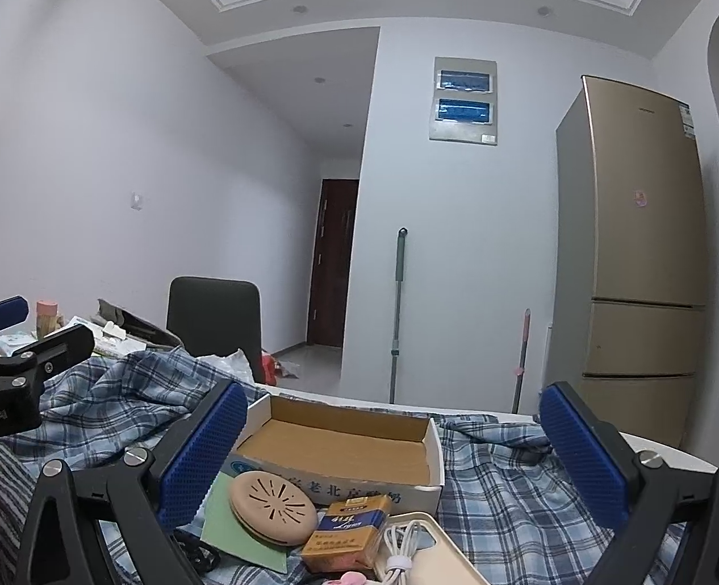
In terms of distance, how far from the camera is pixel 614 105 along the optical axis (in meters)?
0.850

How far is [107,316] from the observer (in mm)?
625

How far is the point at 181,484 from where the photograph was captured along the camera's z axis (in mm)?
71

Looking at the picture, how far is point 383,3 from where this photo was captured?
4.682ft

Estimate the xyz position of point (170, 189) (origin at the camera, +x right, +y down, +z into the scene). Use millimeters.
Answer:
(-1215, -637, 1914)

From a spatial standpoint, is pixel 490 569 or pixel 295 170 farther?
pixel 295 170

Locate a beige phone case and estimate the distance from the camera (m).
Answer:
[448, 578], 0.193 m

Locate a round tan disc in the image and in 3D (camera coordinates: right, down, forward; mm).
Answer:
(273, 498), at (-77, 176, 257)

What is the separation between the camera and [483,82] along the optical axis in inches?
56.30

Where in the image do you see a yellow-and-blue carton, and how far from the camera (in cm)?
[348, 530], 22.6 cm

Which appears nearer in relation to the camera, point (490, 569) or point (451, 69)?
point (490, 569)

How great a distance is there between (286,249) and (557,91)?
3.008 meters

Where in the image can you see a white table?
[673,454]

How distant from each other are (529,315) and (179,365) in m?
1.094

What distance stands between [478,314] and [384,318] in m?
0.418

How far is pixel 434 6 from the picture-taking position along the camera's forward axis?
1397 millimetres

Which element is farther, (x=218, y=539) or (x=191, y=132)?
(x=191, y=132)

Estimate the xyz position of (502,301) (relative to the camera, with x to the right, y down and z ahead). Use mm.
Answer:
(623, 40, 1441)

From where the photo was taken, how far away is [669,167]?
798 mm

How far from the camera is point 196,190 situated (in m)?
2.177

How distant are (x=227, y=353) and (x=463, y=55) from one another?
1.783m

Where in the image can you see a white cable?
(397,567)

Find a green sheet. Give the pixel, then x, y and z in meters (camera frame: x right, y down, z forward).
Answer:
(238, 533), at (-0.097, 0.184, 0.210)
